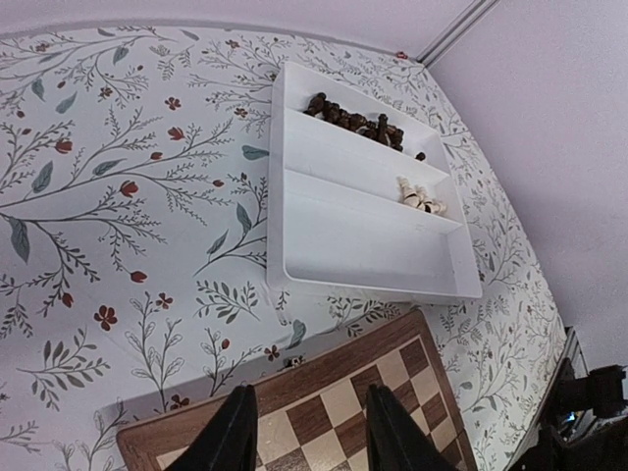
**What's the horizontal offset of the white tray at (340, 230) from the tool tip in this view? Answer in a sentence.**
Seen from the wrist camera, the white tray at (340, 230) is offset from the fingertips by 0.029 meters right.

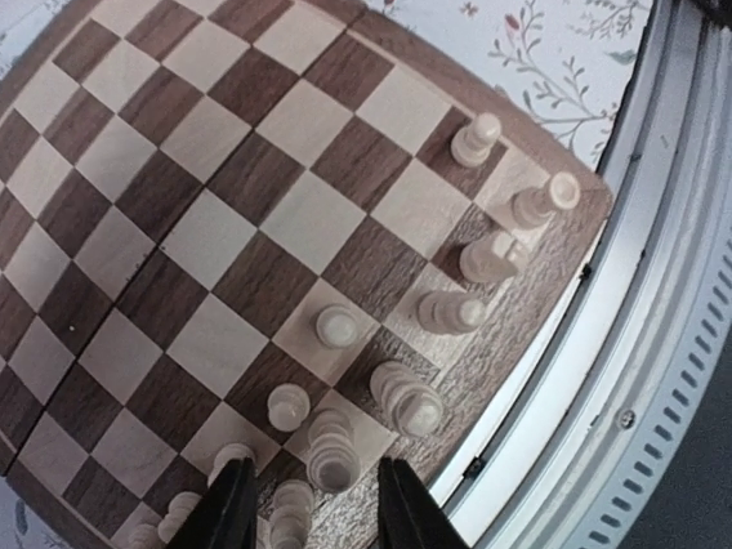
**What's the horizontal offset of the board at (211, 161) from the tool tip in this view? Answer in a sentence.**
Seen from the wrist camera, the board at (211, 161) is offset from the fingertips by 0.043 meters left.

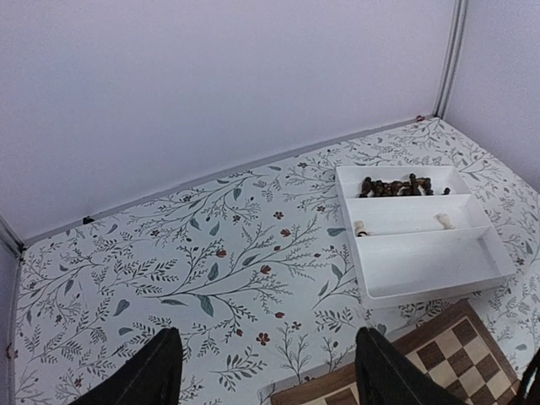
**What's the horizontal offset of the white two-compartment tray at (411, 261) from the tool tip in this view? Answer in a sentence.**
Seen from the wrist camera, the white two-compartment tray at (411, 261) is offset from the fingertips by 0.219 meters right.

